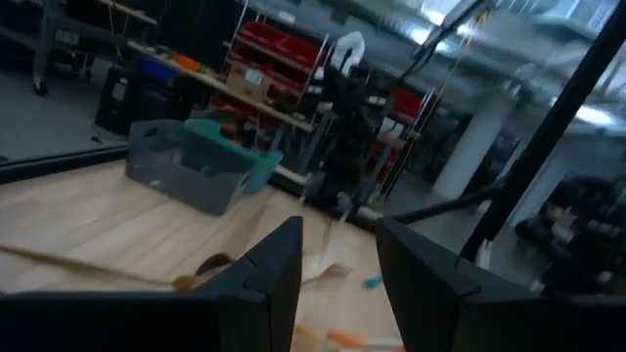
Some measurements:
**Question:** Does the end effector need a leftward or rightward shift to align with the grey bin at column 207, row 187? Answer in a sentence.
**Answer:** To grasp the grey bin, the jaws have to slide left.

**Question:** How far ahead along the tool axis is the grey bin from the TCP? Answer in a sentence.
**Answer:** In the pointing direction, the distance still to close between the jaws and the grey bin is 36.1 centimetres.

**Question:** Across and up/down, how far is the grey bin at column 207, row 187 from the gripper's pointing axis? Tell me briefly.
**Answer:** Move the gripper 17.8 centimetres left and 12.5 centimetres down.

